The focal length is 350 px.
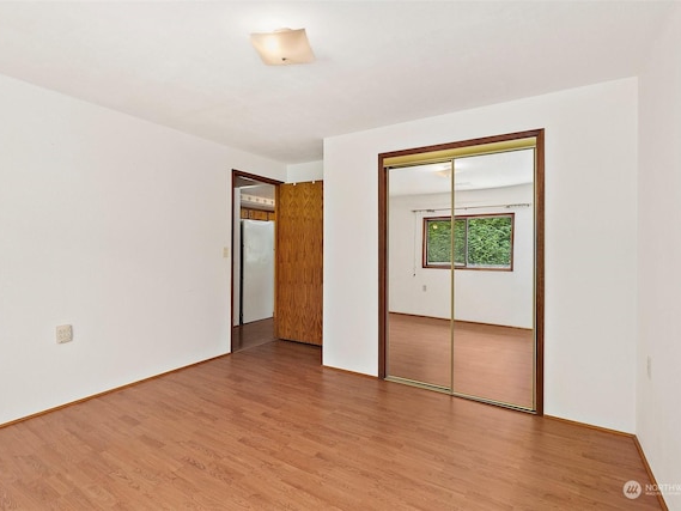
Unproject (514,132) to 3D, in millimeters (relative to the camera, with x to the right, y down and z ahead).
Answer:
(1418, -1010, 2924)

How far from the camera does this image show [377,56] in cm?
222

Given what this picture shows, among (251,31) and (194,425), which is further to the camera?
(194,425)

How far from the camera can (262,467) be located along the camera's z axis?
6.77 ft

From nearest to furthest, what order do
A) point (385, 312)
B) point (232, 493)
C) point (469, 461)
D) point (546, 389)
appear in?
point (232, 493) → point (469, 461) → point (546, 389) → point (385, 312)

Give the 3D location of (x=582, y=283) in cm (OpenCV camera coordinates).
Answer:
(179, 20, 266)

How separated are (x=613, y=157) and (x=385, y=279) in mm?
2028

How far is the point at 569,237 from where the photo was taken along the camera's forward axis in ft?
8.88

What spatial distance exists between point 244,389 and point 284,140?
8.74 ft

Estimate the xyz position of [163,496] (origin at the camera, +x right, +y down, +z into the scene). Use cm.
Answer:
(-93, 126, 181)

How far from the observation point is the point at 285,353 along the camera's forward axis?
14.4ft

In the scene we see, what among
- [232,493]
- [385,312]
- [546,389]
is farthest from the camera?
[385,312]

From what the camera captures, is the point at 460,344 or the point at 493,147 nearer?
the point at 493,147

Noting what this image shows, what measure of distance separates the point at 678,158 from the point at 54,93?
160 inches

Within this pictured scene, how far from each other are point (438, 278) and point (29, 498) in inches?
127

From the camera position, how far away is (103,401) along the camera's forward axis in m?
2.89

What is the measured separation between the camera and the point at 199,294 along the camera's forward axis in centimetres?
393

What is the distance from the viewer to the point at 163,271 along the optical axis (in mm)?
3542

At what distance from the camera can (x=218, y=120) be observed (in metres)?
3.33

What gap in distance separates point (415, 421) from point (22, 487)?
2.44 meters

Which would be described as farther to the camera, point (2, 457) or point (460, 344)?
point (460, 344)

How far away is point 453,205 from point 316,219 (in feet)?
6.36

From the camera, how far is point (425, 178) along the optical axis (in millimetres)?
3463
